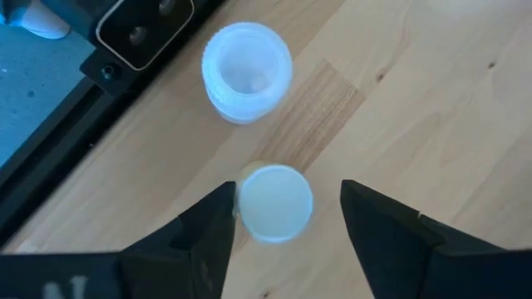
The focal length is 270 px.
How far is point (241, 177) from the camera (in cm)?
15.3
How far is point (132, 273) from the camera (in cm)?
3.6
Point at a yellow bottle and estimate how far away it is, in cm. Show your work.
Location: (276, 203)
Opposite edges: (275, 164), (275, 242)
Span in pixels = 242 - 164 = 78 px
Physical span ≈ 2.6 cm
Depth = focal length * physical span / span in pixels = 270 * 2.6 / 78 = 9.0 cm
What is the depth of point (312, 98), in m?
0.157
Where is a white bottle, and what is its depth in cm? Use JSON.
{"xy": [246, 71], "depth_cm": 8.9}
